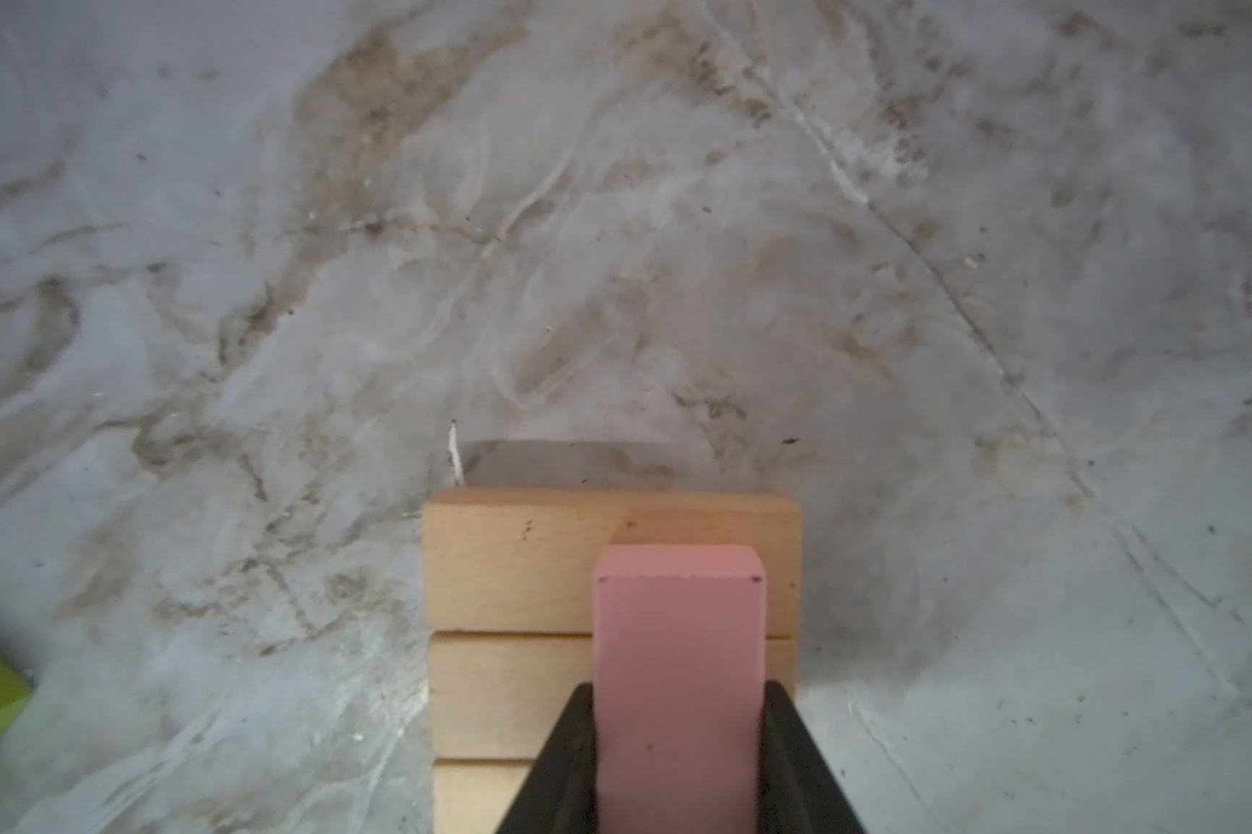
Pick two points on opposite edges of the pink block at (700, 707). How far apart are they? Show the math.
Actual size: about 2.9 cm
Edge pixels: (594, 707), (762, 707)
Apparent size = 762 - 594 = 168 px
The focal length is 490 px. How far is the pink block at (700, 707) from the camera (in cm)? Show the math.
Depth = focal length * actual size / apparent size = 490 * 2.9 / 168 = 8.5 cm
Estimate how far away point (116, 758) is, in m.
0.115
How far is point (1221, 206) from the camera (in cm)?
10.4
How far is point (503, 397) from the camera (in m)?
0.107
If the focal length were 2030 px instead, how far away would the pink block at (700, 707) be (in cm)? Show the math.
Depth = focal length * actual size / apparent size = 2030 * 2.9 / 168 = 35.0 cm
